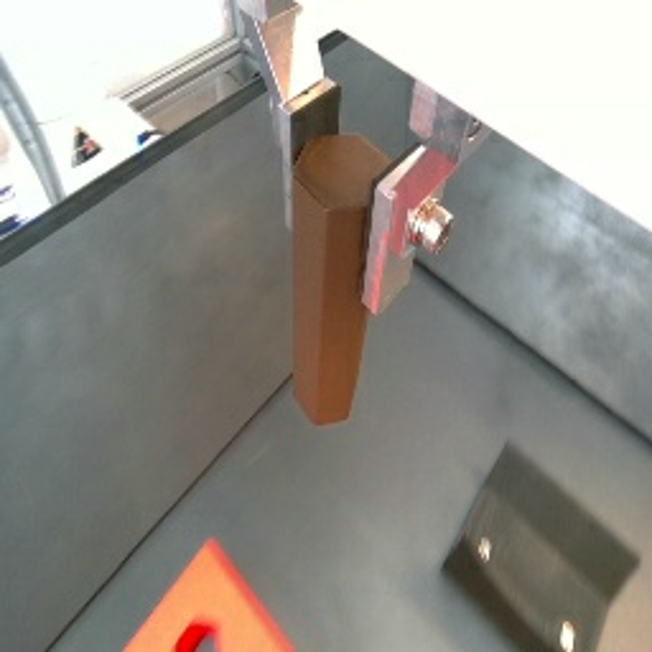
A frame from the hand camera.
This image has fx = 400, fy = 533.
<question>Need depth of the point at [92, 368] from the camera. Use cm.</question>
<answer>33.8 cm</answer>
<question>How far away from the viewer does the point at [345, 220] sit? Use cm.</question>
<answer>12.2 cm</answer>
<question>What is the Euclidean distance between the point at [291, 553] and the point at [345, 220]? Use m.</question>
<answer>0.301 m</answer>
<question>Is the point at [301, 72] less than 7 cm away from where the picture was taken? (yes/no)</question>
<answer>no</answer>
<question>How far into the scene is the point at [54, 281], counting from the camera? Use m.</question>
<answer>0.323 m</answer>
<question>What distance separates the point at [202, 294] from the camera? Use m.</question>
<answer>0.388 m</answer>
